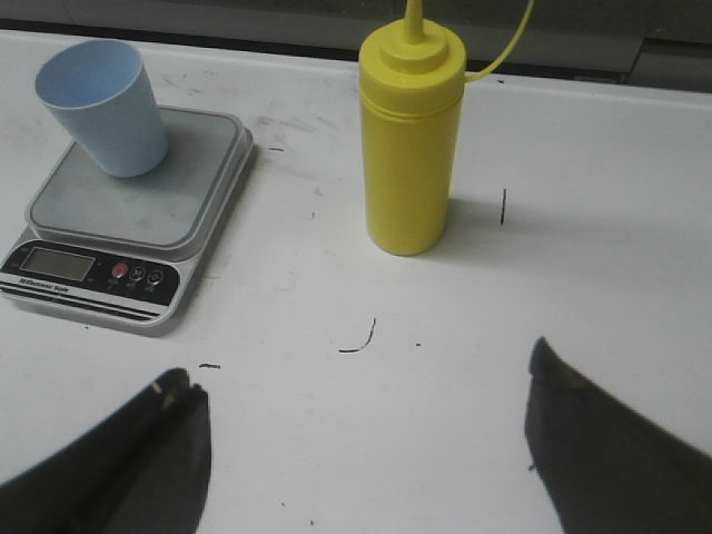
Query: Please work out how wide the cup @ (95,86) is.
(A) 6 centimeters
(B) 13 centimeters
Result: A
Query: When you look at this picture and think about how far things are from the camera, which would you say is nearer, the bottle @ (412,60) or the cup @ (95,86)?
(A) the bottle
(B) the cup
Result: A
